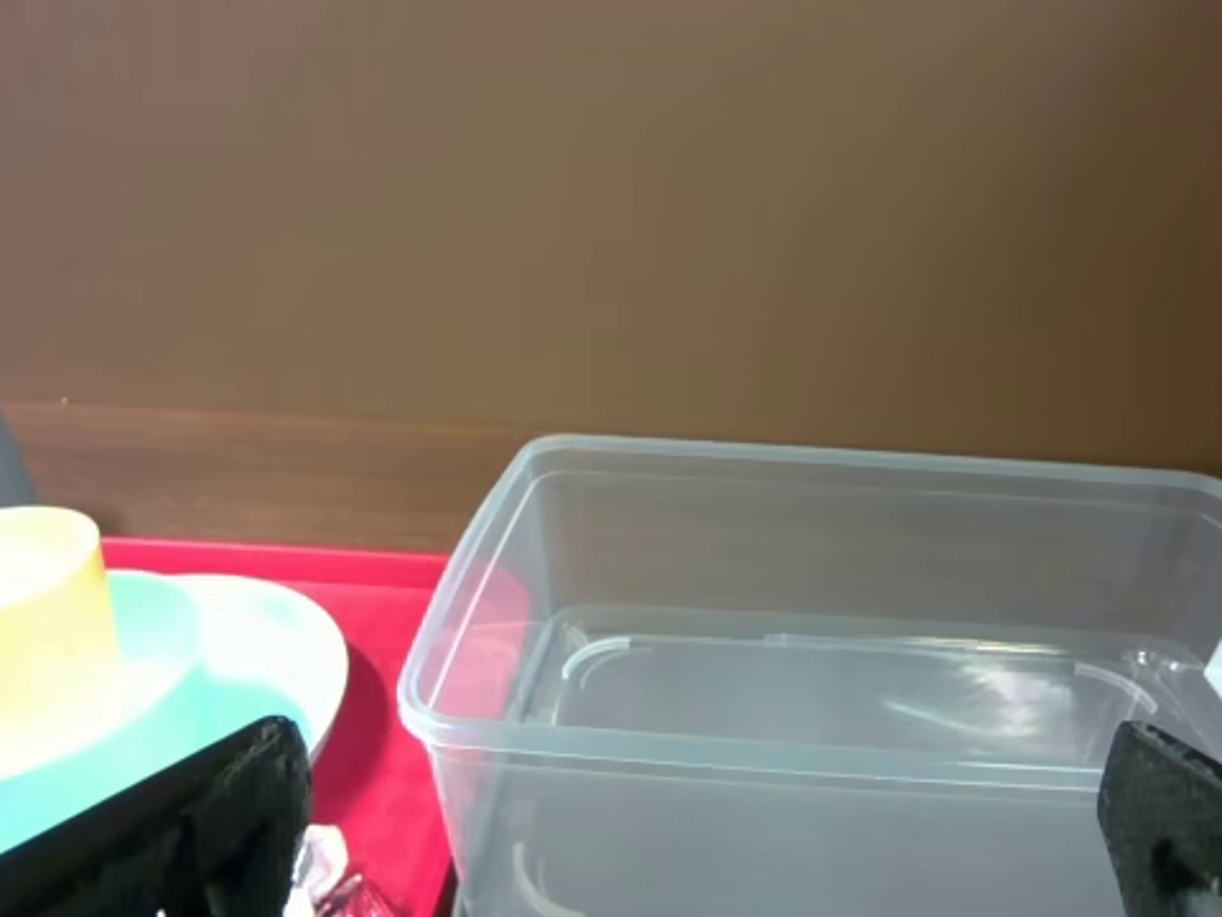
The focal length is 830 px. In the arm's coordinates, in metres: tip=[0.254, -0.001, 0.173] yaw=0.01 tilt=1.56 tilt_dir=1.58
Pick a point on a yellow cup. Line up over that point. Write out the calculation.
Yellow cup: at (8, 640)
Going straight down, the gripper lands: below the picture
Error right in the picture ≈ -0.219 m
Error up in the picture ≈ 0.140 m
Picture right, in the arm's axes = (cos(yaw), sin(yaw)) = (cos(0.01), sin(0.01)) = (1.000, 0.010)
Picture up, in the arm's axes = (-sin(yaw), cos(yaw)) = (-0.010, 1.000)
Move = error right × picture right + error up × picture up = -0.219 × (1.000, 0.010) + 0.140 × (-0.010, 1.000) = (-0.220, 0.138) m
Goal = tip + move = (0.254, -0.001) + (-0.220, 0.138) = (0.034, 0.137) m
Length of the move = √((-0.220)² + 0.138²) = 0.260 m
Lined up before moving (within 0.02 m)? 0.260 ≥ 0.02, so no
